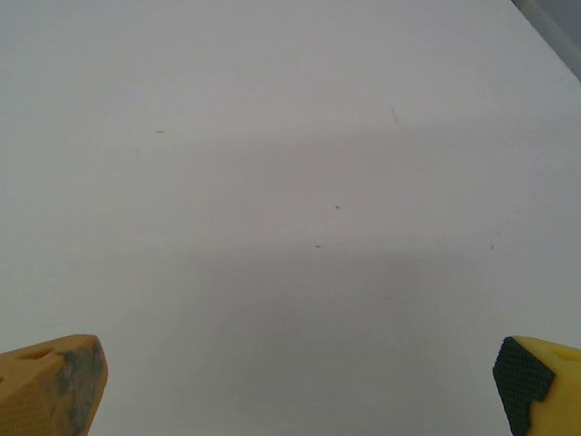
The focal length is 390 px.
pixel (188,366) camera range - 6.9 in
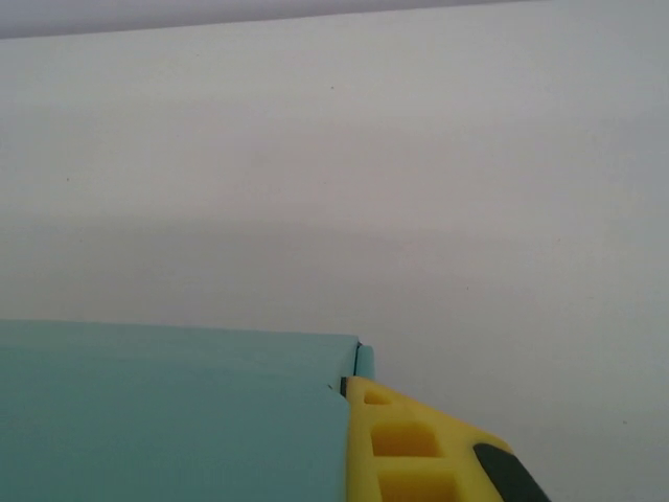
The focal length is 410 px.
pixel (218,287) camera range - 8.6 in
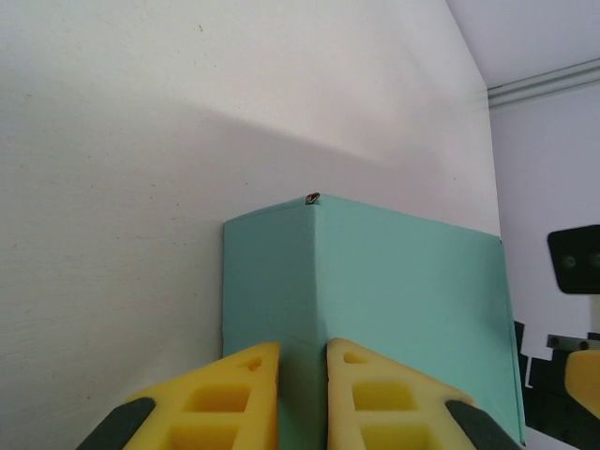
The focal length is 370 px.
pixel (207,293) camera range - 4.5 in
